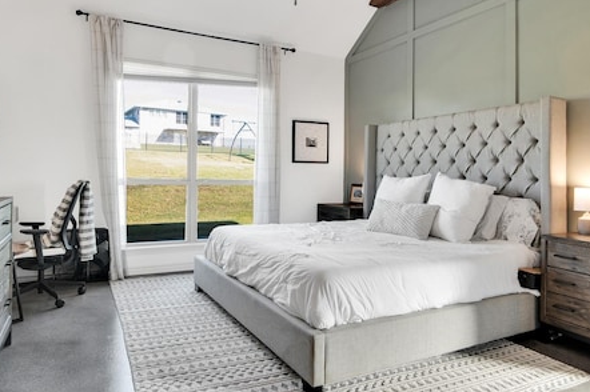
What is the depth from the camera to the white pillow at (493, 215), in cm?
342.2
